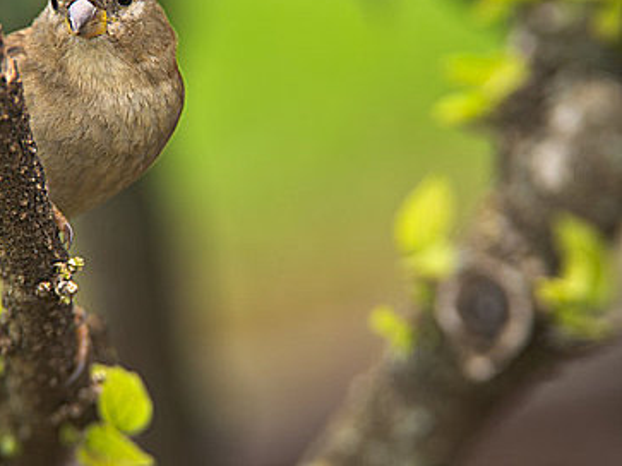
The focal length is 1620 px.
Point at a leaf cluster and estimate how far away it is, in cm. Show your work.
Pixel: (580, 281)
Edge pixels: (576, 218), (581, 338)
Size in the image = sqrt((581 - 576)^2 + (338 - 218)^2) = 120 px
Real size ≈ 4.5 cm
Depth = focal length * real size / size in the image = 1620 * 4.5 / 120 = 60.8 cm
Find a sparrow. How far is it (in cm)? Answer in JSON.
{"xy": [64, 93], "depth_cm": 43.2}
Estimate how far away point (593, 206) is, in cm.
64.6
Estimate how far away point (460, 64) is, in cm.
63.3
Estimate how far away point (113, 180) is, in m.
0.433
